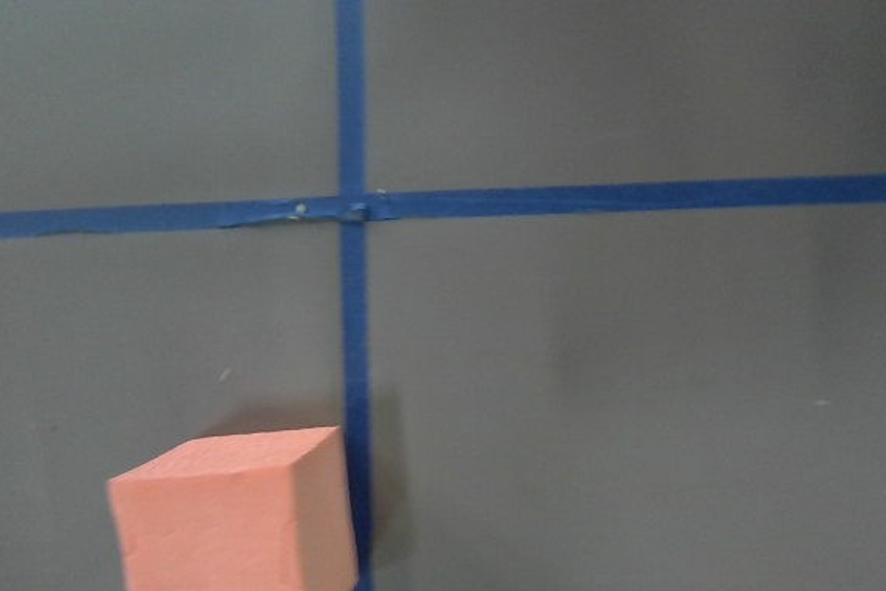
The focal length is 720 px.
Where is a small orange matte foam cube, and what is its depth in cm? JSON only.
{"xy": [235, 532], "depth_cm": 22.1}
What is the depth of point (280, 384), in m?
0.28
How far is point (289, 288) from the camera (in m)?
0.27
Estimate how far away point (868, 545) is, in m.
0.27
